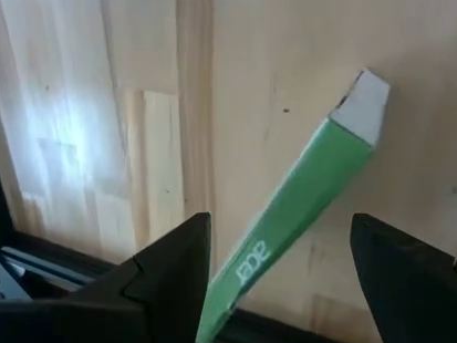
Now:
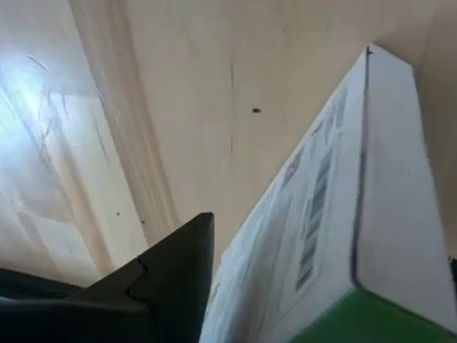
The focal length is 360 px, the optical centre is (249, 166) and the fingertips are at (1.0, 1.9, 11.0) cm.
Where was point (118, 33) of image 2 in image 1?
[204, 51]
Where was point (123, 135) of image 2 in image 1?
[188, 125]
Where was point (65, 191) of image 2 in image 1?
[131, 171]
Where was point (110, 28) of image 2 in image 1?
[199, 47]
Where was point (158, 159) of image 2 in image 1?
[210, 146]
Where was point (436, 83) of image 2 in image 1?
[404, 99]
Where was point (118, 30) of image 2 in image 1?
[204, 49]
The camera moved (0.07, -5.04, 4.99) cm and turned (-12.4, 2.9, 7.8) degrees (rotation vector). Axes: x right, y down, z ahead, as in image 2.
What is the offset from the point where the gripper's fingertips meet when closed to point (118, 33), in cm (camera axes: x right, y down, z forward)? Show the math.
Same point in image 1: (204, 51)
Lens distortion: small
With the camera's turn undone = (204, 51) rotated by (12.4, -2.9, -7.8) degrees = (157, -34)
Parallax in y = -34 − 33 = -67 px
Pixels from centre = -34 − 166 = -200 px
Depth = (focal length × move down − pixels from centre × move ahead) ÷ parallax = (360 × (-5.04) − (-200) × 4.99) ÷ (-67) = (-1814.4 − (-998)) ÷ (-67) = -816.4 ÷ (-67) = 12.2 cm
Right of the camera = (x − centre x) × depth ÷ focal length = (118 − 249) × 12.2 ÷ 360 = -4.4 cm
Down from the camera = (y − centre y) × depth ÷ focal length = (33 − 166) × 12.2 ÷ 360 = -4.5 cm
Offset = (right, down, depth) − fingertips = (-4.4, -4.5, 12.2) − (1.0, 1.9, 11.0) = (-5.4, -6.4, 1.2) cm
Between the fingers? no
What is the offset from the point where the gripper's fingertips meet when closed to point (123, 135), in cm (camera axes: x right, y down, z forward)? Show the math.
Same point in image 1: (188, 125)
Lens distortion: small
With the camera's turn undone = (188, 125) rotated by (12.4, -2.9, -7.8) degrees = (155, 53)
Parallax in y = 53 − 135 = -82 px
Pixels from centre = 53 − 166 = -113 px
Depth = (focal length × move down − pixels from centre × move ahead) ÷ parallax = (360 × (-5.04) − (-113) × 4.99) ÷ (-82) = (-1814.4 − (-563.87)) ÷ (-82) = -1250.53 ÷ (-82) = 15.3 cm
Right of the camera = (x − centre x) × depth ÷ focal length = (123 − 249) × 15.3 ÷ 360 = -5.4 cm
Down from the camera = (y − centre y) × depth ÷ focal length = (135 − 166) × 15.3 ÷ 360 = -1.3 cm
Offset = (right, down, depth) − fingertips = (-5.4, -1.3, 15.3) − (1.0, 1.9, 11.0) = (-6.4, -3.2, 4.3) cm
Between the fingers? no
